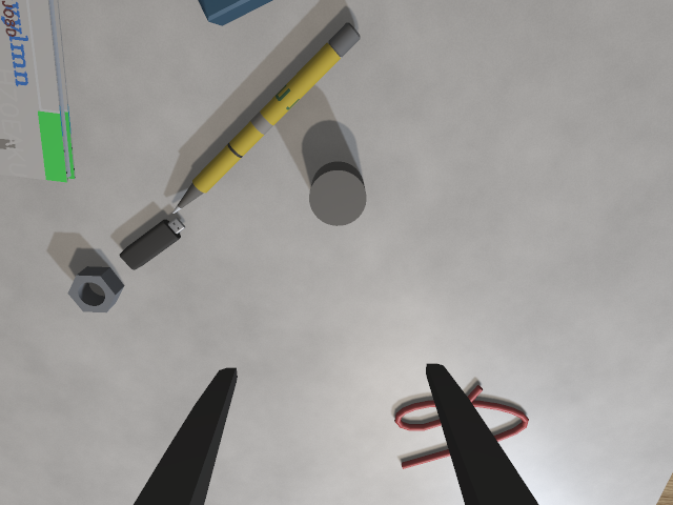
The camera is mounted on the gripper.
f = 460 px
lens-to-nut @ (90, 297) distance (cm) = 30
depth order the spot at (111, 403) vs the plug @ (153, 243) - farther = spot at (111, 403)
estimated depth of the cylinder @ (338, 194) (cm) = 25
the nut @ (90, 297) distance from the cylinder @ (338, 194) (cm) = 18
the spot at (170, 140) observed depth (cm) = 26
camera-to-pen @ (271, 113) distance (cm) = 25
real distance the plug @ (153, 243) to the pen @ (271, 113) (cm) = 11
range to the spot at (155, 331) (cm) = 31
